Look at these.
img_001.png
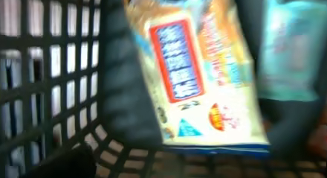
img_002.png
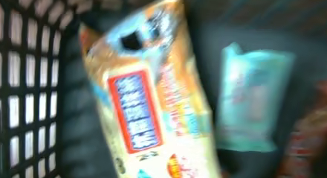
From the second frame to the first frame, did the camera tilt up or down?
down
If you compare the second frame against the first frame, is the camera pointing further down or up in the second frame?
up
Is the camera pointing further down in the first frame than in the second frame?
yes
